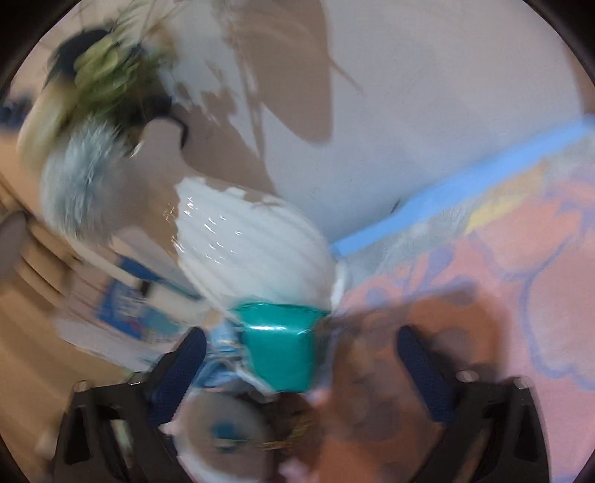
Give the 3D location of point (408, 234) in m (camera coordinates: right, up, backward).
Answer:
(0.076, 0.020, -0.145)

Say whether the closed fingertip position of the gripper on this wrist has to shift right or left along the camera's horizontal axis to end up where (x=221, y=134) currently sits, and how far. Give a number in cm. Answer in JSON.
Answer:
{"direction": "left", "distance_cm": 7.9}

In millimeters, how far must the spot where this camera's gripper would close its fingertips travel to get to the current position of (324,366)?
42

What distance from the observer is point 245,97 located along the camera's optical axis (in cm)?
15.7

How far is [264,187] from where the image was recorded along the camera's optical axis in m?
0.239

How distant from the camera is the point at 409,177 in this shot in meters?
0.198

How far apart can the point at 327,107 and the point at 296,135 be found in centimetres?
4.1

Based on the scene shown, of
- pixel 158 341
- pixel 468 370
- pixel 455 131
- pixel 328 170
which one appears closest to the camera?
pixel 468 370

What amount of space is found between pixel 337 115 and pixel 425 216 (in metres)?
0.111

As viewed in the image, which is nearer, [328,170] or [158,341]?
[328,170]

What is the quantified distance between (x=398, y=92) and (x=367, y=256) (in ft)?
0.458

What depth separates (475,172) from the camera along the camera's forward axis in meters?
0.117

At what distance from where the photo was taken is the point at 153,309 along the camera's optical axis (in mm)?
395

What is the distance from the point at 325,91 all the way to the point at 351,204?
0.127 metres

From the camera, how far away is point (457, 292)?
101 millimetres

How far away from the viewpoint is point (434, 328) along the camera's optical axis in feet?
0.339

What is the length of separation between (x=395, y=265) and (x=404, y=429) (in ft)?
0.336

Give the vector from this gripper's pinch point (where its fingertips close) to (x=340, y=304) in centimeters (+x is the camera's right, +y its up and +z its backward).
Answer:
(2.9, 0.6, -3.6)

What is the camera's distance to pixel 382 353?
12.0 centimetres

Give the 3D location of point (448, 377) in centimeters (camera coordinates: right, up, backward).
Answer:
(5.4, -4.2, -6.3)

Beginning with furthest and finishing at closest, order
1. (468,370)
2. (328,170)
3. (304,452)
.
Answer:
(328,170)
(304,452)
(468,370)

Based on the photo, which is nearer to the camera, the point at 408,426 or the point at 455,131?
the point at 408,426

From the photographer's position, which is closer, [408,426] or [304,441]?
[408,426]

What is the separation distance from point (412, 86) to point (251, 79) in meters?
0.132

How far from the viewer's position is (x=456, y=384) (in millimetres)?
58

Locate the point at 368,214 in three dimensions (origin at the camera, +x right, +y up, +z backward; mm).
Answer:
(78, 55, -248)

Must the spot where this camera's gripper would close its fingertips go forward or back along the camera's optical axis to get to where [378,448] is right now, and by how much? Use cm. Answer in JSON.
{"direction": "back", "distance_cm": 4.3}
